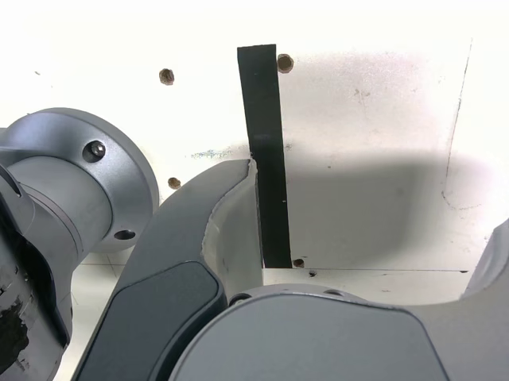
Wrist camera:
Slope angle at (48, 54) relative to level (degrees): 0
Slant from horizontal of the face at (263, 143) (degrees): 0
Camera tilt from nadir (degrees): 31
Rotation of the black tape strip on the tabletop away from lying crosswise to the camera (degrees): 83
